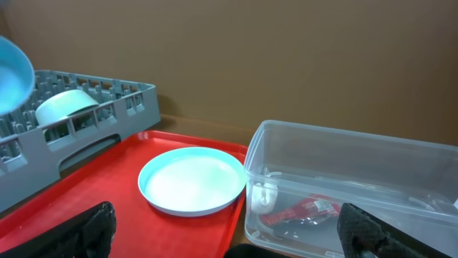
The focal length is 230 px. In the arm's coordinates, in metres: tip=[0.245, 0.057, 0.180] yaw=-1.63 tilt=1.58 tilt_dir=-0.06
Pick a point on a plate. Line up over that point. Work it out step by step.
Plate: at (193, 178)
Going straight down, the gripper lands: below the image
Error right in the image: about -0.052 m
Error up in the image: about 0.273 m
Image right, in the arm's axes = (cos(yaw), sin(yaw)) = (cos(-1.63), sin(-1.63)) = (-0.059, -0.998)
Image up, in the arm's axes = (-sin(yaw), cos(yaw)) = (0.998, -0.059)
Move = error right * image right + error up * image up = -0.052 * (-0.059, -0.998) + 0.273 * (0.998, -0.059) = (0.276, 0.036) m
Target = tip + move = (0.245, 0.057) + (0.276, 0.036) = (0.521, 0.093) m
Distance to move = sqrt(0.276^2 + 0.036^2) = 0.278 m
Lined up already (within 0.02 m)? 0.278 >= 0.02, so no
